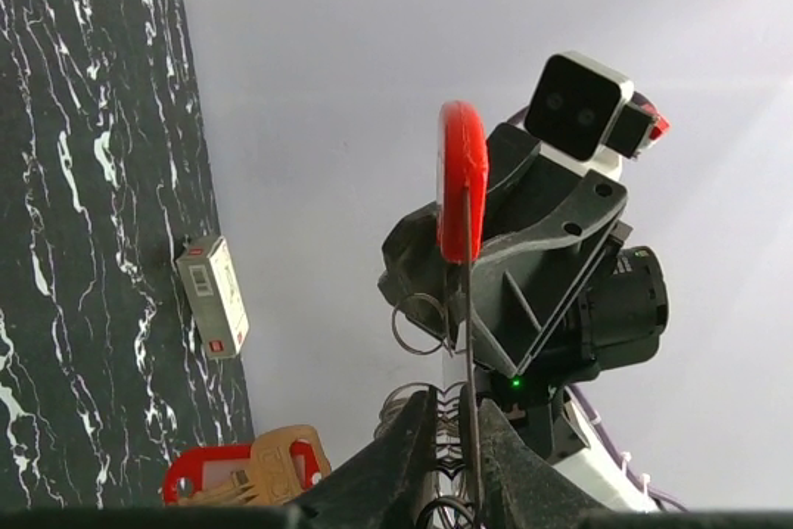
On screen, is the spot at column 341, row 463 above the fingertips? No.
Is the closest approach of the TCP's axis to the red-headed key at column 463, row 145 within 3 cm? No.
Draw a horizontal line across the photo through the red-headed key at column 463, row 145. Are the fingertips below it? Yes.
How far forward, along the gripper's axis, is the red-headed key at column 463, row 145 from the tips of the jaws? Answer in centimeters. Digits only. 4.8
